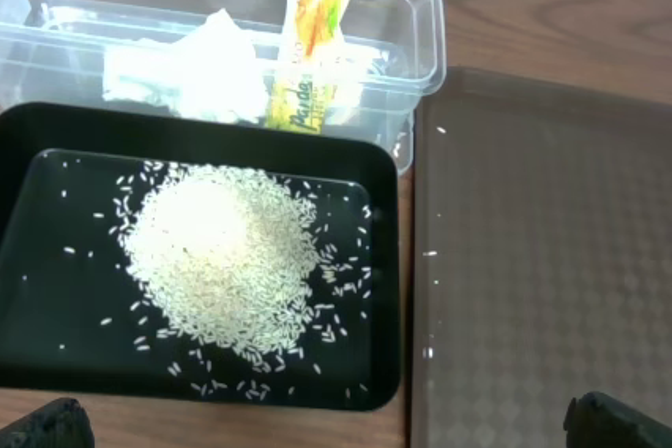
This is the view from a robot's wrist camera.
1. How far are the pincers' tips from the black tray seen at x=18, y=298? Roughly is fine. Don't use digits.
three hundred one millimetres
